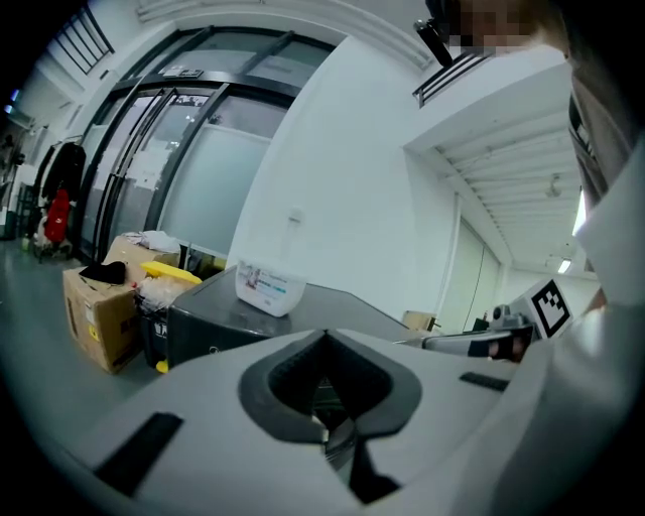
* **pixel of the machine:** (x=217, y=315)
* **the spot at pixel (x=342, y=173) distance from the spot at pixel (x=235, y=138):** 1163 mm.
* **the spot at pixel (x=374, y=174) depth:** 1236 mm.
